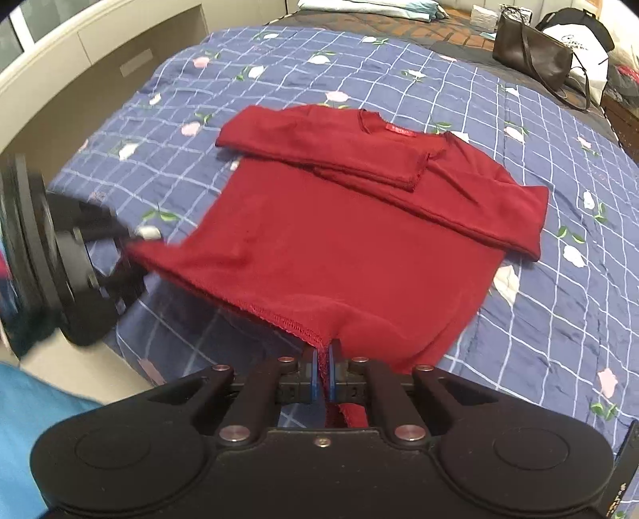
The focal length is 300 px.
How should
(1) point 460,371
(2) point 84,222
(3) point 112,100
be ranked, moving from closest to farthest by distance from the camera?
(2) point 84,222 → (1) point 460,371 → (3) point 112,100

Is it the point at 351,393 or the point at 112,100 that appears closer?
the point at 351,393

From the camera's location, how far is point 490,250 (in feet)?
1.140

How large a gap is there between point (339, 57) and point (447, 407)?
79.7 centimetres

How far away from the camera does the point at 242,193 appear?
0.404m

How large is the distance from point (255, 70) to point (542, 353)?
809mm

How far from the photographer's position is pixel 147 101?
60.6 centimetres

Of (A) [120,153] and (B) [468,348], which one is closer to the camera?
(B) [468,348]

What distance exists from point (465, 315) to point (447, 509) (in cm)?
30.4

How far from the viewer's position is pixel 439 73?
56.9cm

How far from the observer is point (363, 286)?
0.331 meters

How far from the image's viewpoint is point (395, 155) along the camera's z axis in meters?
0.410

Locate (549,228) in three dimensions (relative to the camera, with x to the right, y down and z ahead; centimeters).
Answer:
(35.8, -7.6, 37.0)

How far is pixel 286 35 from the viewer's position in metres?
0.693

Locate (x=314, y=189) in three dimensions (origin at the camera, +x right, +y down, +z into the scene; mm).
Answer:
(-13, -120, 404)

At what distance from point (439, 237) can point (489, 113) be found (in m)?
0.386

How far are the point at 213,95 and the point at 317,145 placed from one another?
1.219 feet

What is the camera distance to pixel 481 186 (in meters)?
0.396

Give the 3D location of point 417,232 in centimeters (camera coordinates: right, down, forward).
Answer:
(12.0, -5.5, 36.5)

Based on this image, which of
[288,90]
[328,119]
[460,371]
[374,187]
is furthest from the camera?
[288,90]

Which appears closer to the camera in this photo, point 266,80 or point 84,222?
point 84,222

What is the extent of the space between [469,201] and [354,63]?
0.477m

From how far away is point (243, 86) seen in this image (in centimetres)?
57.8
